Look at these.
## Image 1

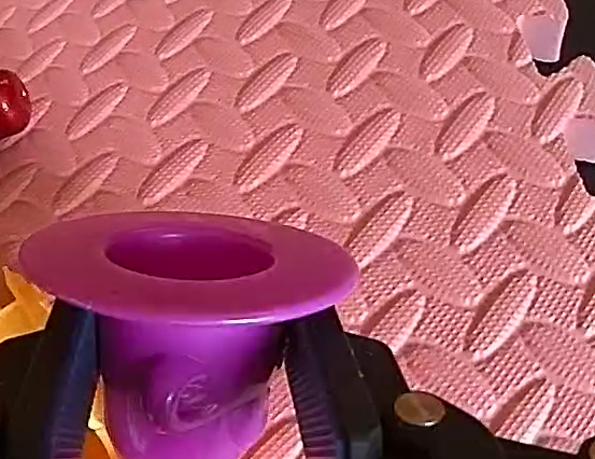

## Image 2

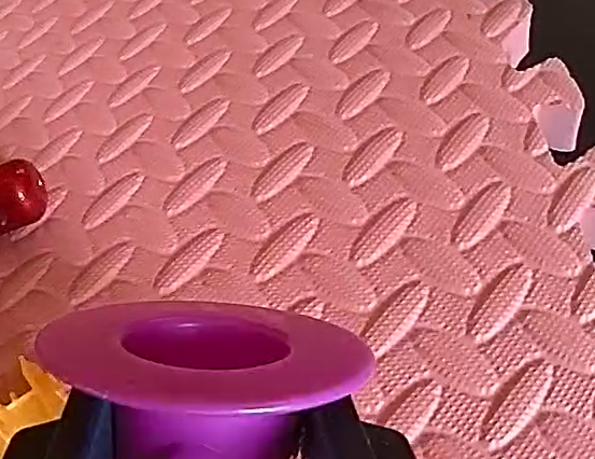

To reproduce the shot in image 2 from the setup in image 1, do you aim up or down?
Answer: Up
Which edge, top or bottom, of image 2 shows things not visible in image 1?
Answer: Top
